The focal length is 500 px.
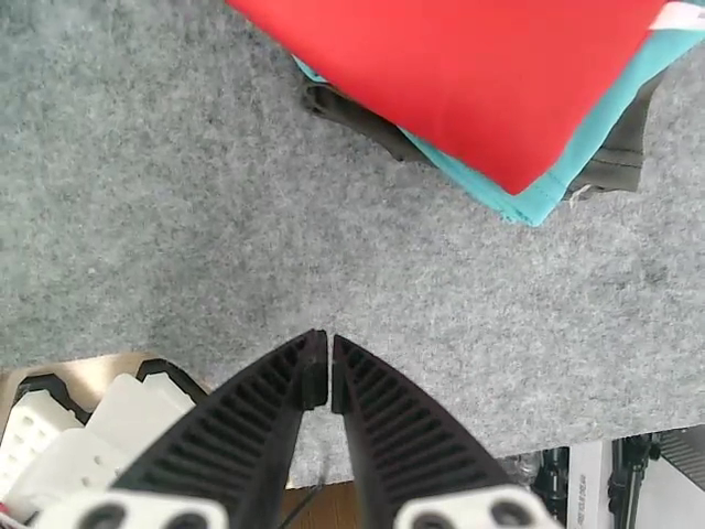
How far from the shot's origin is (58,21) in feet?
0.640

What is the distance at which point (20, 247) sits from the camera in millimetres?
218

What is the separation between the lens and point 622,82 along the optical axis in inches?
7.06

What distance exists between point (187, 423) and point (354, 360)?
0.044 metres

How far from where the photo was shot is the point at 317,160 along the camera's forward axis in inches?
8.85

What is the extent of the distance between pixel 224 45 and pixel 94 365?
0.161m

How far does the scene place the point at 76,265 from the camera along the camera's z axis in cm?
22.4

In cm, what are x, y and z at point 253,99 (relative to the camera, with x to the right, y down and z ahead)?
(-4.7, -7.1, 21.4)

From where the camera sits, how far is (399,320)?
0.254 m

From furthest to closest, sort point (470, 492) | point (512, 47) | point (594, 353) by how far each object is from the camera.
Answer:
point (594, 353) > point (512, 47) > point (470, 492)

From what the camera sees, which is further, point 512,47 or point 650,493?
point 650,493

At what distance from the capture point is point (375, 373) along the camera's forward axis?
4.54 inches

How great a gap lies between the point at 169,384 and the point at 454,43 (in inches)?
7.69

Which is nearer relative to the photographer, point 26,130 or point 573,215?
point 26,130

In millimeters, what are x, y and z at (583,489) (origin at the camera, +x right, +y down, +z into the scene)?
(471, 481, 1069)

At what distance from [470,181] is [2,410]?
0.802ft

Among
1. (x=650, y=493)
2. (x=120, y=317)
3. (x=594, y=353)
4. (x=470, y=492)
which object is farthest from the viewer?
(x=650, y=493)

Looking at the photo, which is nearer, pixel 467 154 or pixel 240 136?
pixel 467 154

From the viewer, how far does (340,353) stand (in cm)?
12.5

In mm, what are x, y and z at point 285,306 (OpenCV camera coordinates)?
(-38, 20, 243)

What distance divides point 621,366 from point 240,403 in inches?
9.85

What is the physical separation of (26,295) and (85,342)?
0.032m

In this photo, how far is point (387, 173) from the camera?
0.231 meters
